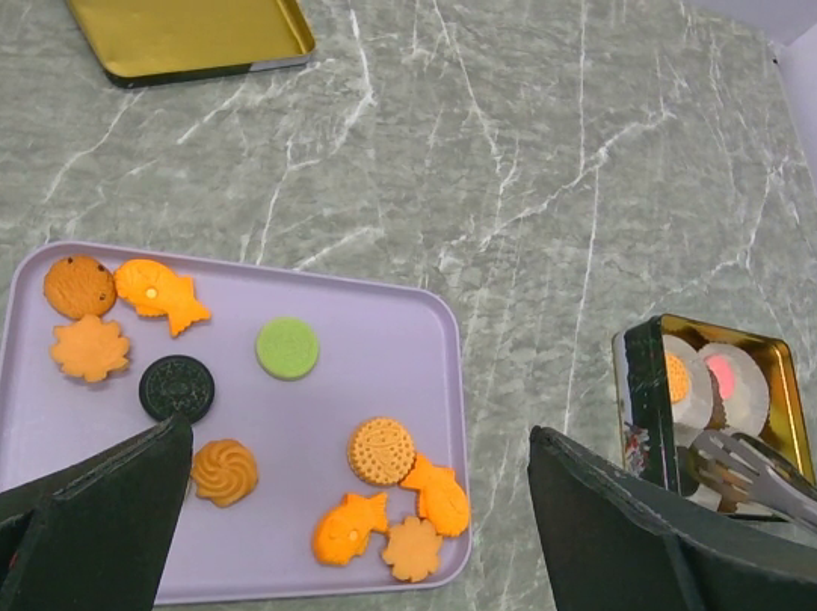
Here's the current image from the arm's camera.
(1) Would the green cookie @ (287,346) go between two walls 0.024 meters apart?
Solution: nope
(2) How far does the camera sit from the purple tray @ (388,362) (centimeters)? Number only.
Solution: 44.8
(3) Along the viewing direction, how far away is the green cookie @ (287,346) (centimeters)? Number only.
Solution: 41.5
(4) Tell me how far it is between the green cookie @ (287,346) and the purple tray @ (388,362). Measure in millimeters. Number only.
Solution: 79
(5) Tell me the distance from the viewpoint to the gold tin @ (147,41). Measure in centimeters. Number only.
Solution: 44.5
